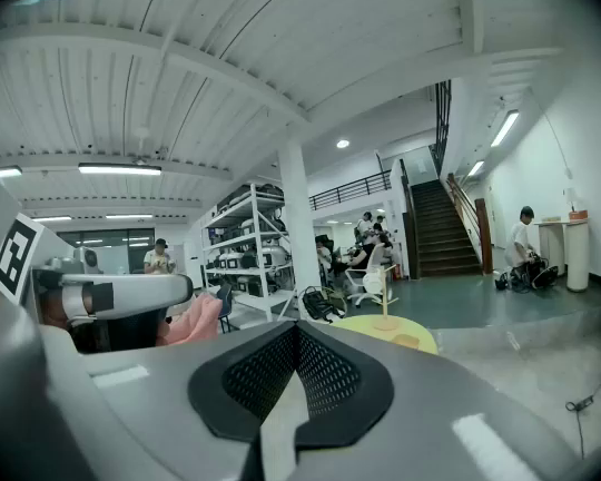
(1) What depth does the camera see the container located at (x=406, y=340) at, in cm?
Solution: 59.7
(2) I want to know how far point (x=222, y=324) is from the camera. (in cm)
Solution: 235.6
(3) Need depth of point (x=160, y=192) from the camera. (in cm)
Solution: 301.1
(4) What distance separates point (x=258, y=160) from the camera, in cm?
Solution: 230.9
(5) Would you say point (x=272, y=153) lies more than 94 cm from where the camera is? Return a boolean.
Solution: True
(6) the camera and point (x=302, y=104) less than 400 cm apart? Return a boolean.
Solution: True
